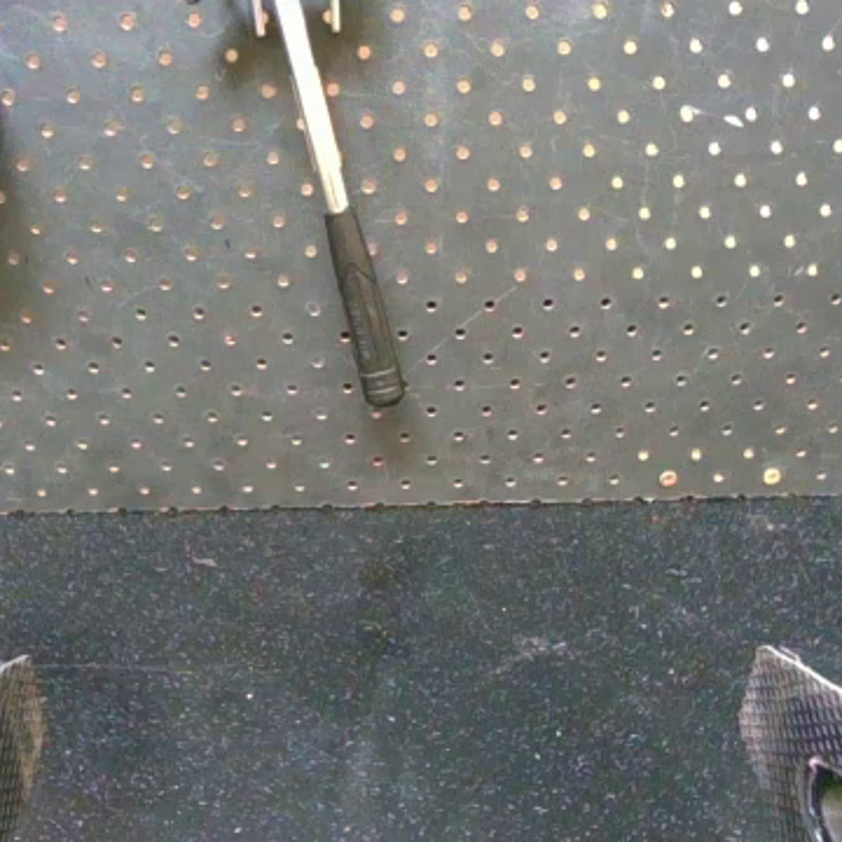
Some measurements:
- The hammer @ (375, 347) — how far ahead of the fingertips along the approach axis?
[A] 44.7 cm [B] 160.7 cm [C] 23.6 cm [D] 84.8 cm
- [C]
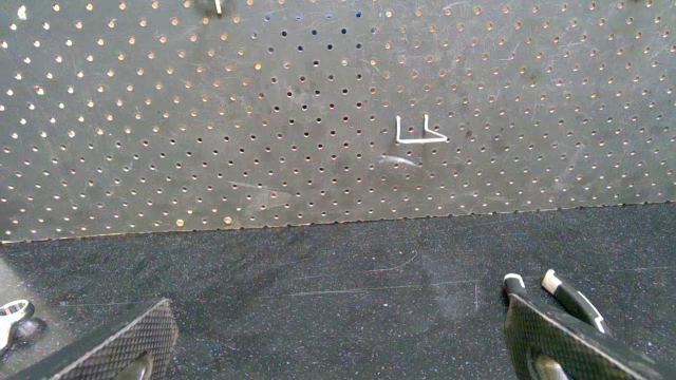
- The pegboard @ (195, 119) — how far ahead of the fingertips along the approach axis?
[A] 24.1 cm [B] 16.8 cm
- [A]
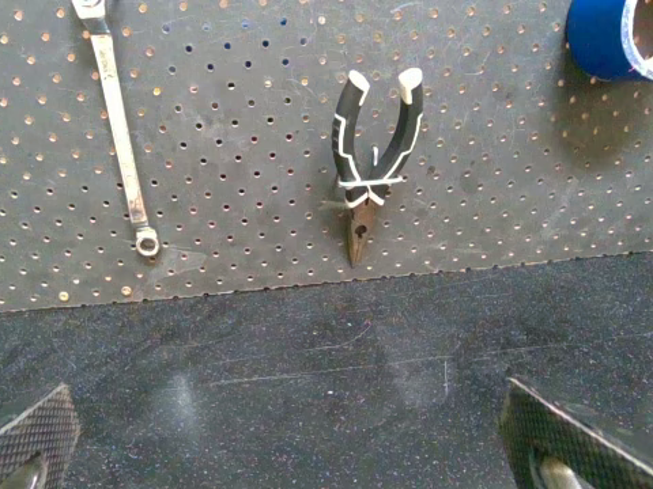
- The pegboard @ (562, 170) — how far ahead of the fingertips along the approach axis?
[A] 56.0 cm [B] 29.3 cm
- [B]
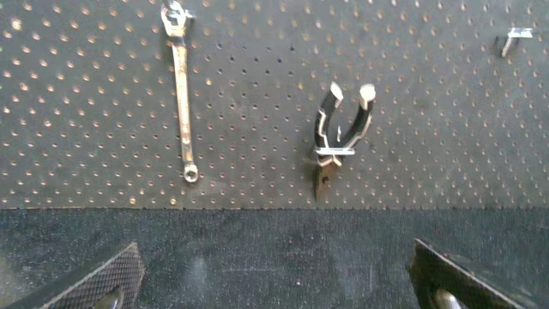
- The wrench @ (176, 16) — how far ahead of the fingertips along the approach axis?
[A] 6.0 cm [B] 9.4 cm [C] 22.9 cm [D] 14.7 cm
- [C]
